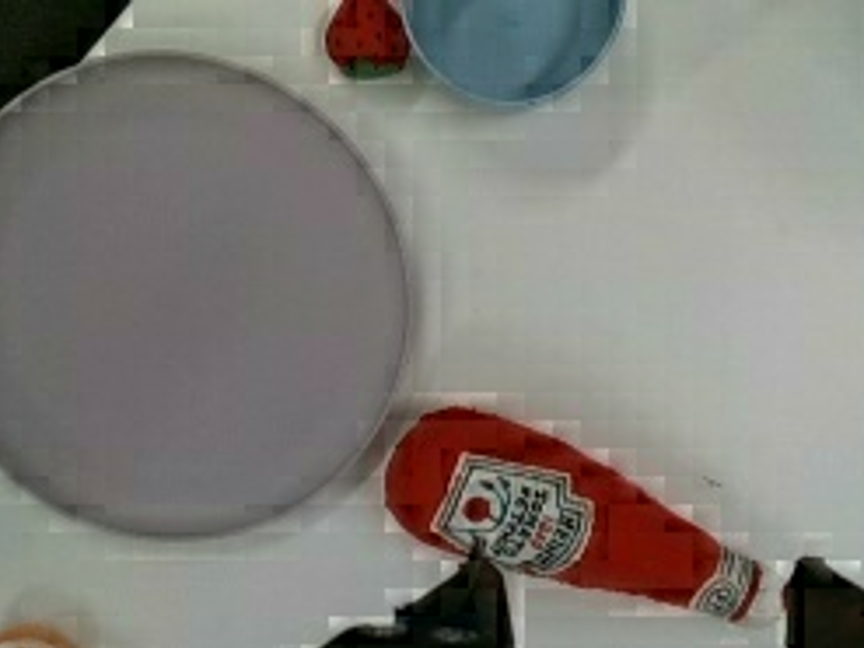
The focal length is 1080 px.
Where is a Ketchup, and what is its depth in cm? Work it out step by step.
Pixel: (550, 513)
Opposite edges: (389, 460), (760, 563)
Size in pixels = √((760 − 389)² + (563 − 460)²) = 385 px
Actual size ≈ 20.0 cm
Depth = focal length × actual size / size in pixels = 1080 × 20.0 / 385 = 56.1 cm
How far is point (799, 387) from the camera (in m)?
0.58
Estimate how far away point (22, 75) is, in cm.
128.0
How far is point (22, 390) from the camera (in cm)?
54.2
